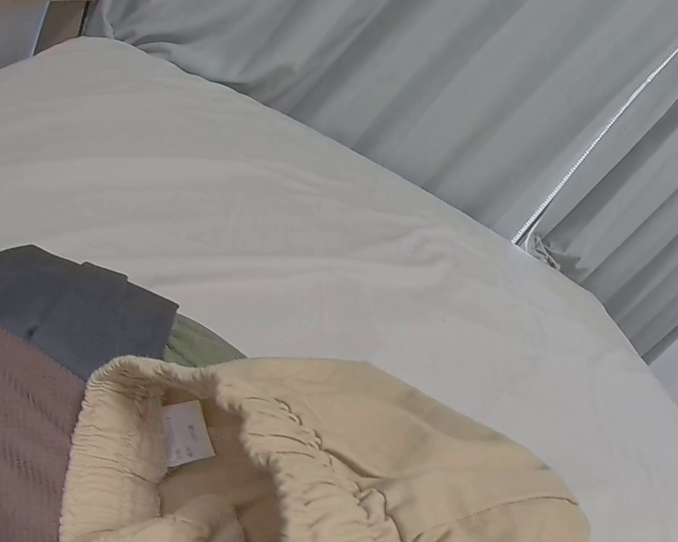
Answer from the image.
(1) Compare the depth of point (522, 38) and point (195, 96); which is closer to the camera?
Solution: Point (195, 96)
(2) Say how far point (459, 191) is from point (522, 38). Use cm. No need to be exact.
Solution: 49 centimetres
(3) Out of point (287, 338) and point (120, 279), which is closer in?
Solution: Point (120, 279)
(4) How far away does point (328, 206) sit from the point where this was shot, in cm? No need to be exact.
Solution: 61 centimetres
